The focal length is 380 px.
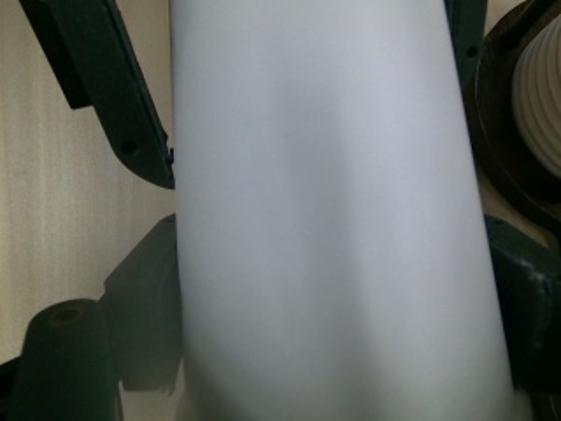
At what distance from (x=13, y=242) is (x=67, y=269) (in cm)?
2.3

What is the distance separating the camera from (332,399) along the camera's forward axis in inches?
1.84

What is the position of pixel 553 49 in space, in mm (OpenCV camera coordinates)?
(92, -54, 124)

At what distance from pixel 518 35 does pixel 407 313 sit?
14.6cm

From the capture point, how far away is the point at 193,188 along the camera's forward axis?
5.5cm

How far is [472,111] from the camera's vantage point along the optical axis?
147mm

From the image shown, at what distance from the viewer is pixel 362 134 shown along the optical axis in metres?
0.050

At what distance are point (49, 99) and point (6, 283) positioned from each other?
7.4cm

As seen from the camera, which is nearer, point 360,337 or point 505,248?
point 360,337

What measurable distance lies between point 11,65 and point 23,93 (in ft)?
0.047

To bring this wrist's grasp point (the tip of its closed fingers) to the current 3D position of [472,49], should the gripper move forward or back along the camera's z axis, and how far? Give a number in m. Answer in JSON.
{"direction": "back", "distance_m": 0.034}

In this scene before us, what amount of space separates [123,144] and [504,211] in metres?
0.142

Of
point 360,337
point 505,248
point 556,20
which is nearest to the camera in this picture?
point 360,337

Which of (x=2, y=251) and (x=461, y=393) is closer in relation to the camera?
(x=461, y=393)

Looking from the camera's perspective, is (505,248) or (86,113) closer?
(505,248)

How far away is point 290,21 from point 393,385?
4.9 cm

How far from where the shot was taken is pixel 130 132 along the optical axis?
70 millimetres

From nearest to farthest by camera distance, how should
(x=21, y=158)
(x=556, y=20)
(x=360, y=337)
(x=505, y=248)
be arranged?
(x=360, y=337)
(x=505, y=248)
(x=556, y=20)
(x=21, y=158)

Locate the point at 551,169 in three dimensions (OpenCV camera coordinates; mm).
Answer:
(100, -15, 137)

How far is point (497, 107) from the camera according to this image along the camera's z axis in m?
0.143

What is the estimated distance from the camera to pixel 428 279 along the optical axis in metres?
0.049

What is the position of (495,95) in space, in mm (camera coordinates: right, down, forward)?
(84, -45, 144)

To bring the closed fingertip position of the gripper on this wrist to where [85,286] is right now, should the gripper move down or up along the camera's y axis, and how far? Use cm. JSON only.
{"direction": "down", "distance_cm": 2.2}

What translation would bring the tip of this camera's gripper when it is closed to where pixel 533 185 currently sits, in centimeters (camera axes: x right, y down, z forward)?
(8.2, -1.6, 2.7)

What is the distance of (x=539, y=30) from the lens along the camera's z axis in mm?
146

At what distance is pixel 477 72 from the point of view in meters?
0.146

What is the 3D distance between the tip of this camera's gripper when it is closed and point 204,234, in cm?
6.3
